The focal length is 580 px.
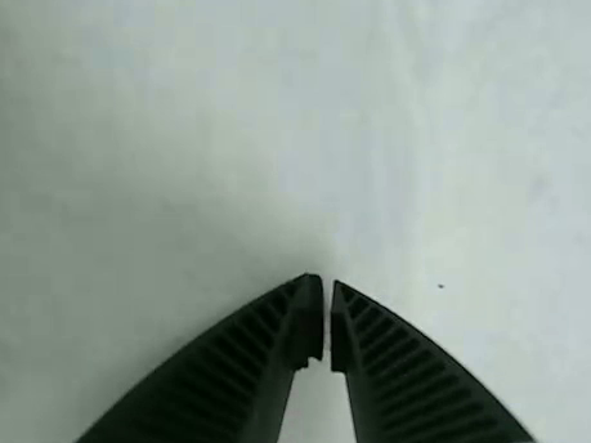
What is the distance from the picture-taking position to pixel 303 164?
0.410 feet

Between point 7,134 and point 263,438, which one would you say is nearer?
point 263,438

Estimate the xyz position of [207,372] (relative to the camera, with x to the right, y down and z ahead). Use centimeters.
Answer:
(-1.5, 2.5, 10.0)

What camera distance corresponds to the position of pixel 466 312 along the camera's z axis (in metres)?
0.132

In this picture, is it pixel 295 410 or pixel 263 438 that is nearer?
pixel 263 438

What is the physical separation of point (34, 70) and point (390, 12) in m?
0.073

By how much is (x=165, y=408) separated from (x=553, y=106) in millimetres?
100

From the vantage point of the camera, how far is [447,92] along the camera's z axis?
0.124m

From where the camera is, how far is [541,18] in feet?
0.404

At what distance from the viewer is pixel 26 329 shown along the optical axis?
0.414ft

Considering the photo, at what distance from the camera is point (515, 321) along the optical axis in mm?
134

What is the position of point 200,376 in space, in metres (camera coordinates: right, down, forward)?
(-0.016, 0.026, 0.099)

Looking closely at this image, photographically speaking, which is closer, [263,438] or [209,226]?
[263,438]

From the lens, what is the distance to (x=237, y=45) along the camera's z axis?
4.74 inches

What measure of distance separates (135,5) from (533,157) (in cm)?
9.0

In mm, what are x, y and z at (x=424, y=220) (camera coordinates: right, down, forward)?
(29, 0, 129)

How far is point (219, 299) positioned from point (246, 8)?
61 millimetres

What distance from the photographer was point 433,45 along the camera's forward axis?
0.403 feet

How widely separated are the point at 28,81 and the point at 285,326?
0.070 meters

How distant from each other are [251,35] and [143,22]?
0.071ft

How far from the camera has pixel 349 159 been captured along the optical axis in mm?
125
